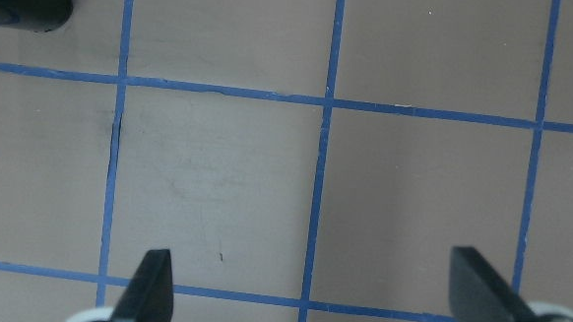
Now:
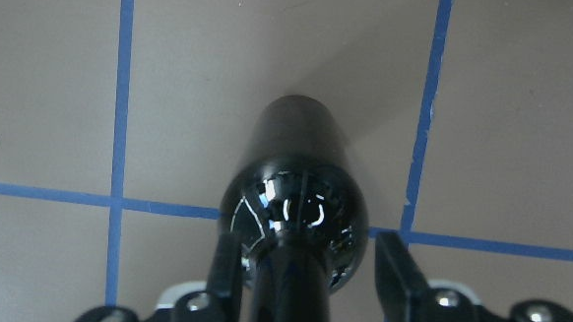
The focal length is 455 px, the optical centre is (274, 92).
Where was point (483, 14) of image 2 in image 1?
[558, 174]
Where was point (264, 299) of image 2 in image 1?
moved
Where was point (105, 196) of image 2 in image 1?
[297, 299]
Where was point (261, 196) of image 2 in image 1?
hidden
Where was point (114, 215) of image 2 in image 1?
[302, 312]
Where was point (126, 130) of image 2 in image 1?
[314, 252]
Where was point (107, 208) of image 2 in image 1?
[297, 308]
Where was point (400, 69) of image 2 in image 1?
[504, 210]
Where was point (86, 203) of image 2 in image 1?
[281, 304]
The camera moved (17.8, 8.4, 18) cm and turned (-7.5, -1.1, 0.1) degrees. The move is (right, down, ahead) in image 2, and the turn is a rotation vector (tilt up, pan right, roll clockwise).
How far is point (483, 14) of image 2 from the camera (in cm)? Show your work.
Same point in image 1: (558, 174)
Lens distortion: small
With the camera's turn undone = (558, 174) rotated by (7.5, 1.1, -0.1) degrees = (566, 114)
Parallax in y = 114 - 14 = 100 px
Pixels from centre = 114 - 92 = 22 px
Depth = (focal length * move down - pixels from centre * move ahead) / parallax = (455 * 8.4 - 22 * 18) / 100 = (3822 - 396) / 100 = 3426 / 100 = 34.3 cm
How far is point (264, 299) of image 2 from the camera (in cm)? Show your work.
Same point in image 1: it moved, so can't triangulate
Depth: about 14.5 cm
